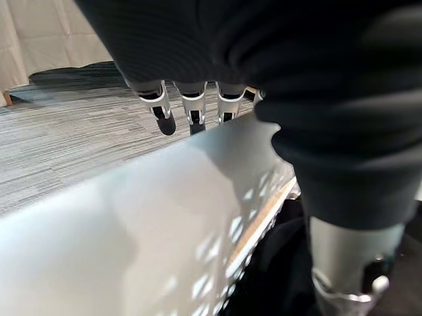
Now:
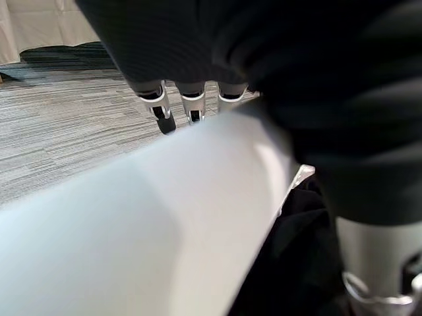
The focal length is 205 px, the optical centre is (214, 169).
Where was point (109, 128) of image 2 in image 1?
[114, 144]
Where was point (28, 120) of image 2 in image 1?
[36, 140]
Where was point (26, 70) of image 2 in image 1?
[35, 91]
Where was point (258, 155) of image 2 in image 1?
moved
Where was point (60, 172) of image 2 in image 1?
hidden
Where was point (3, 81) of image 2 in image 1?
[13, 103]
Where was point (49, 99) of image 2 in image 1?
[56, 118]
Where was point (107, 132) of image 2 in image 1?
[113, 149]
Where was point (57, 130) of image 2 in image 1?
[65, 148]
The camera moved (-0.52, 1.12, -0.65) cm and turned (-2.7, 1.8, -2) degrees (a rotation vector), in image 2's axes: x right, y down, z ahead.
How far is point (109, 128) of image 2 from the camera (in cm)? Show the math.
Same point in image 1: (114, 144)
Lens distortion: small
Corrected for the turn = (114, 144) rotated by (2.7, -1.8, 2) degrees = (106, 130)
Shift in x = 106 − 109 = -3 px, too small to triangulate
Estimated depth ≈ 81.8 cm
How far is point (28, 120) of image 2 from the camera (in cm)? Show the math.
Same point in image 1: (36, 140)
Lens distortion: small
Corrected for the turn = (36, 140) rotated by (2.7, -1.8, 2) degrees = (24, 123)
Shift in x = 24 − 28 = -4 px, too small to triangulate
Estimated depth ≈ 72.9 cm
